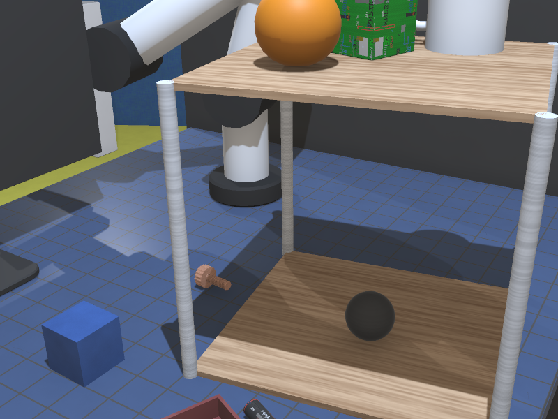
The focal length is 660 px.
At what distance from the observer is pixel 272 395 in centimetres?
66.6

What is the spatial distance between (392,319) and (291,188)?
0.828 feet

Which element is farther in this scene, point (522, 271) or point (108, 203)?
point (108, 203)

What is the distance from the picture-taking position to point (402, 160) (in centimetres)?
124.2

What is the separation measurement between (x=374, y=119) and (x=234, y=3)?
385 mm

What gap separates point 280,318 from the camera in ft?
2.56

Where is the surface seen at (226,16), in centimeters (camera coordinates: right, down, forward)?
(-10.7, -39.1, 133.7)

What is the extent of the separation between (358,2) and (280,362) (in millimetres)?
376

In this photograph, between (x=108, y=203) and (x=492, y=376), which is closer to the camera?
(x=492, y=376)

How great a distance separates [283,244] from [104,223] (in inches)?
12.01

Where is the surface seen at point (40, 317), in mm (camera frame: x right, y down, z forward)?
(-290, 131, 801)

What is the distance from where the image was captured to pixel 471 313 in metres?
0.78

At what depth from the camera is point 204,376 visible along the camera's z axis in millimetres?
692

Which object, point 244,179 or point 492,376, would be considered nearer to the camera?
point 492,376

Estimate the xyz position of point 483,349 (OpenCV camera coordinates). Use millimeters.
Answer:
(223, 153, 719)

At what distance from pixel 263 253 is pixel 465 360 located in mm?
340

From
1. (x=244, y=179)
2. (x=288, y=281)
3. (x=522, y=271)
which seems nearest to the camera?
(x=522, y=271)

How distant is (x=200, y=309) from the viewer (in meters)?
0.81

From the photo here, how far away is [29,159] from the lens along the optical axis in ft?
3.06

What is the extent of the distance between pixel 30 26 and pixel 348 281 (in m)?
0.55

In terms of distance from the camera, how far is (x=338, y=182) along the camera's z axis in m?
1.18

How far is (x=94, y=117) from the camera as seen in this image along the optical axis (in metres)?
1.02

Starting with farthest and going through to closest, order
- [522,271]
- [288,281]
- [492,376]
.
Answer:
[288,281]
[492,376]
[522,271]
